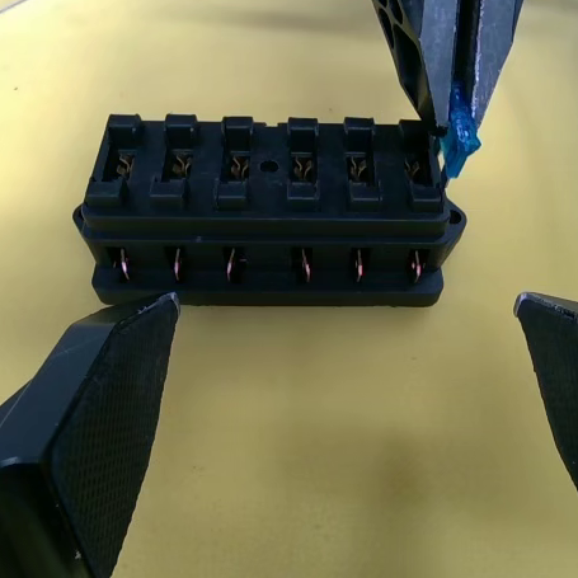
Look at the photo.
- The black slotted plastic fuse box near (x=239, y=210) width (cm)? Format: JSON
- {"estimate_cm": 4.9}
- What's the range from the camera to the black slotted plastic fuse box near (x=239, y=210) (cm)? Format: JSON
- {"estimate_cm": 12.3}
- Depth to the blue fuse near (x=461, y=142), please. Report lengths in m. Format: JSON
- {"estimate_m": 0.107}
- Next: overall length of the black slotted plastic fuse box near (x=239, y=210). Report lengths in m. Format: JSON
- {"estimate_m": 0.102}
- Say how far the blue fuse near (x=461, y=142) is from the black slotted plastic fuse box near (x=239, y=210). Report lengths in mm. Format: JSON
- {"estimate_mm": 54}
